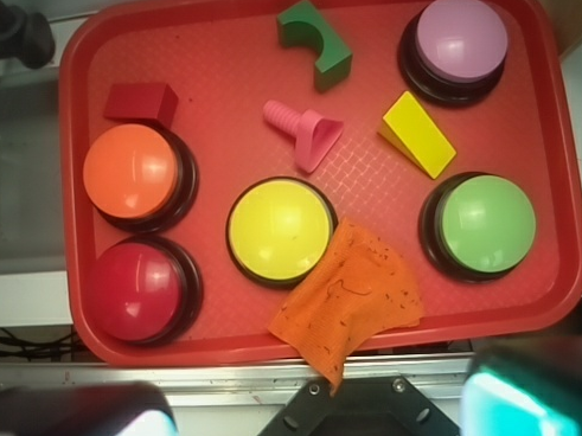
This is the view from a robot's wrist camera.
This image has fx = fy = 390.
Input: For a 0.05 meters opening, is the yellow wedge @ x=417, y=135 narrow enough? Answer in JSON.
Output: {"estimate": true}
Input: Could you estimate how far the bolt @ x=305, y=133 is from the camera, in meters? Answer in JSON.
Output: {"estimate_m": 0.272}
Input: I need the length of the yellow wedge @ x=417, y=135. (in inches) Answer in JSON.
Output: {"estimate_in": 2.5}
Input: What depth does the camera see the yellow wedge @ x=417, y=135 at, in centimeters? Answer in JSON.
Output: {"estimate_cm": 29.9}
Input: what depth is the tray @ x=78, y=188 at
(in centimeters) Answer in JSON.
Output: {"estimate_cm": 30.1}
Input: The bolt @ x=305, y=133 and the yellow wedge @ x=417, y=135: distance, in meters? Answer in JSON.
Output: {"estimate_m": 0.090}
